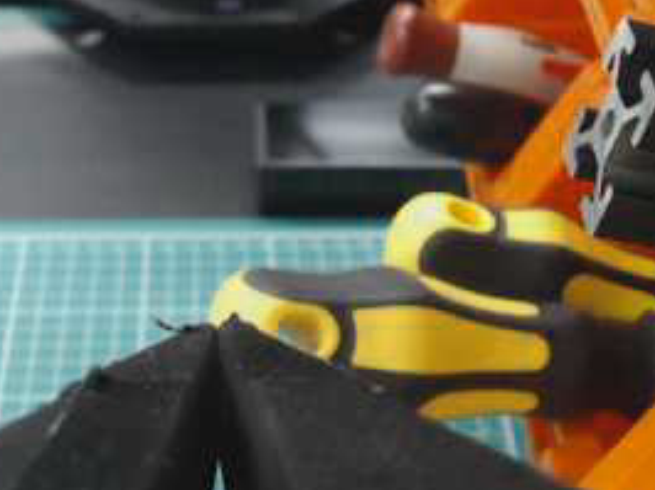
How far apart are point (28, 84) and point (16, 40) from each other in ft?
0.129

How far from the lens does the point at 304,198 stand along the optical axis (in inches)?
25.56

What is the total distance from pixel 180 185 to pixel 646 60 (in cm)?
48.4

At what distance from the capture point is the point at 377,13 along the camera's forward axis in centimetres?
77.5

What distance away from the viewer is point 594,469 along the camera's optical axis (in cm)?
30.9

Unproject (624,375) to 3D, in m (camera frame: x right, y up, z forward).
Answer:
(0.058, -0.025, 0.317)

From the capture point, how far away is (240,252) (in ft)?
2.030

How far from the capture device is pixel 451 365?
0.992ft

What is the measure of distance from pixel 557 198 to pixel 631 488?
0.089 meters

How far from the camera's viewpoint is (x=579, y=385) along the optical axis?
314mm

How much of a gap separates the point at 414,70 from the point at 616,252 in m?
0.095

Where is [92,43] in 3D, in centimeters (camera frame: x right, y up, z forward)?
(-11.2, 9.6, 75.8)

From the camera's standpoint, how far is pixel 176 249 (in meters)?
0.620

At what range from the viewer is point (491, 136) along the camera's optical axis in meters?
0.390

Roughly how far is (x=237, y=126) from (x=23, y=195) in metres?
0.104

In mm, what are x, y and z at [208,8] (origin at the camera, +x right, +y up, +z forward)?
(-55, 110, 746)

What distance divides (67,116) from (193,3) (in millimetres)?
87

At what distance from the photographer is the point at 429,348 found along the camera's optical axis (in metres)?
0.300
